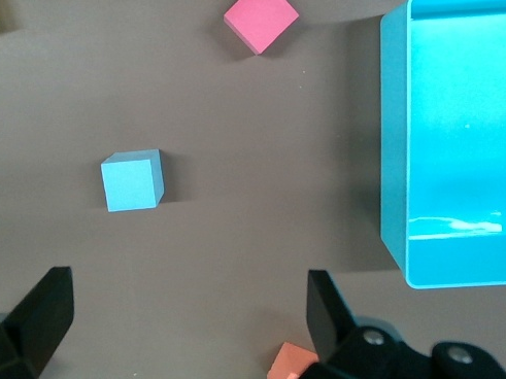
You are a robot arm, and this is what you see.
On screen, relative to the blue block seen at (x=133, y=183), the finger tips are lower.
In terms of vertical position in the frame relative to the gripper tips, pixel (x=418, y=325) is further down.
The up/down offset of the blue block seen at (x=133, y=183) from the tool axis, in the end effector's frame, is 0.034 meters down.
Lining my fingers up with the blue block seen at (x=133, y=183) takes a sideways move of 0.088 meters left.
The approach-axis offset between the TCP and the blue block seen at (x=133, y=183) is 0.303 meters.
